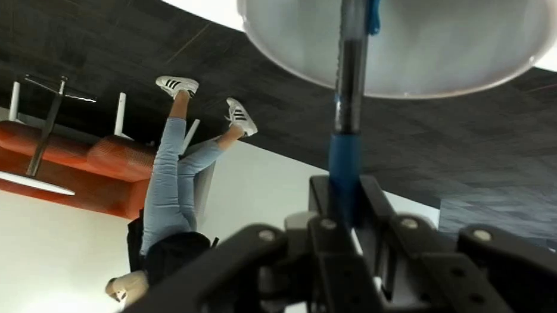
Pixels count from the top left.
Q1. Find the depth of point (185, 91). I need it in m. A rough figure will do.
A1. It's 2.99 meters away.

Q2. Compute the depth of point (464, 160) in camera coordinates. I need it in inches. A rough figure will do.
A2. It's about 133 inches away.

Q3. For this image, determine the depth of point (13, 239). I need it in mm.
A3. The camera is 4273 millimeters from point (13, 239).

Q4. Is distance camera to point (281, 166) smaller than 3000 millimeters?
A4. No

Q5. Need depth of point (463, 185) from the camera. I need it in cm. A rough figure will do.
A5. 410 centimeters or so.

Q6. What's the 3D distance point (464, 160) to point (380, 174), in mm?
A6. Around 1049 millimeters, point to point.

